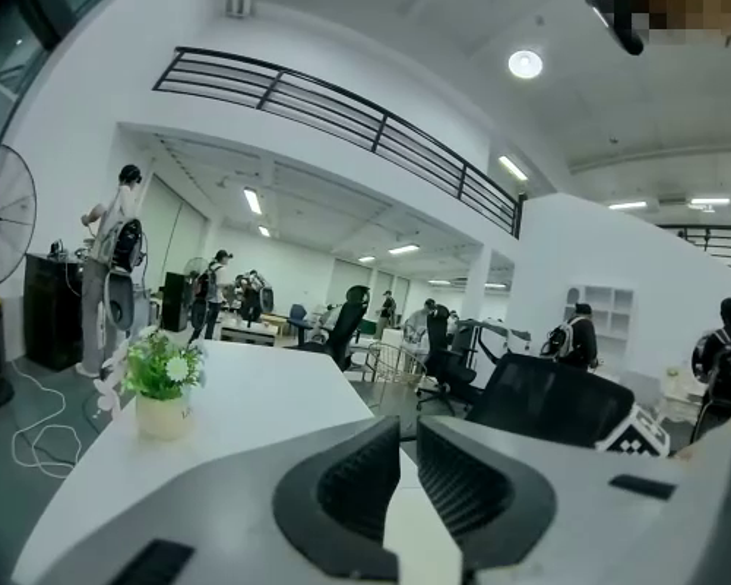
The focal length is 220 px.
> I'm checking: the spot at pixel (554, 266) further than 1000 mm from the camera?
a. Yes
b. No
a
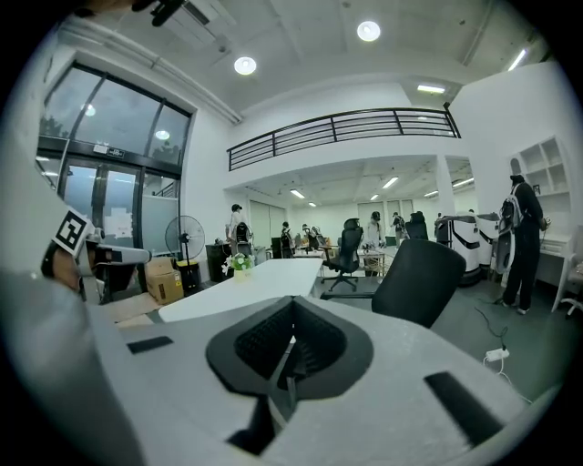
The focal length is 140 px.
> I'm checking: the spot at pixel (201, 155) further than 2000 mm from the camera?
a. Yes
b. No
a
